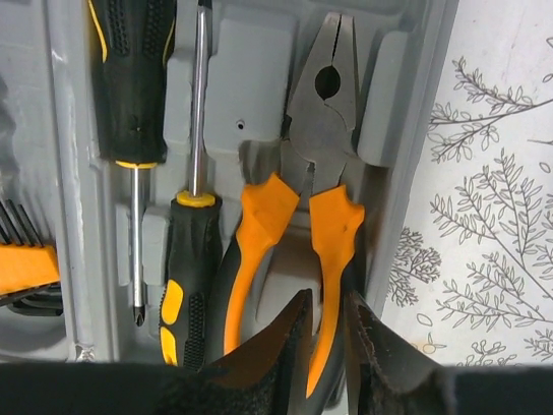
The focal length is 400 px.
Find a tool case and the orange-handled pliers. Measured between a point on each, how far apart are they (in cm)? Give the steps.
Tool case: at (73, 193), depth ≈ 15.0 cm
Orange-handled pliers: at (317, 152), depth ≈ 14.7 cm
Difference in the image plane ≈ 9.4 cm
Depth difference = 15.0 - 14.7 = 0.3 cm
Straight-line distance = sqrt(difference in the image plane^2 + depth difference^2) = sqrt(9.4^2 + 0.3^2) = 9.4 cm
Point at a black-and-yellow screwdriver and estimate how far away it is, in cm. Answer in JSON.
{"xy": [134, 27], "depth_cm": 12.2}
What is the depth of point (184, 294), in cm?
15.8
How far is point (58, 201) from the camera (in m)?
0.152
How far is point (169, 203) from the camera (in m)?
0.158
